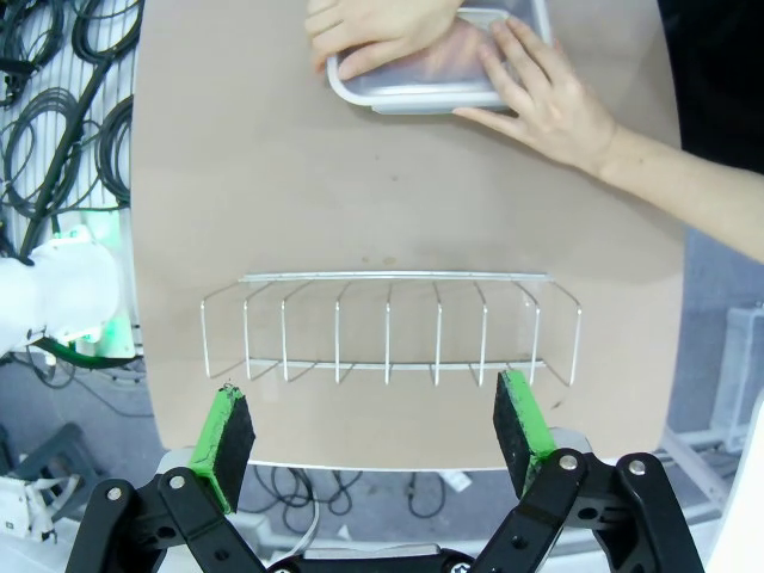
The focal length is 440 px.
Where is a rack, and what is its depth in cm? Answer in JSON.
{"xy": [433, 321], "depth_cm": 41.4}
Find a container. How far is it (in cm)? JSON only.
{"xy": [442, 78], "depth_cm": 34.9}
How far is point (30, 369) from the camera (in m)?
1.480
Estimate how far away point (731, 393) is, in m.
1.203
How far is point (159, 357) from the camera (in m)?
0.445
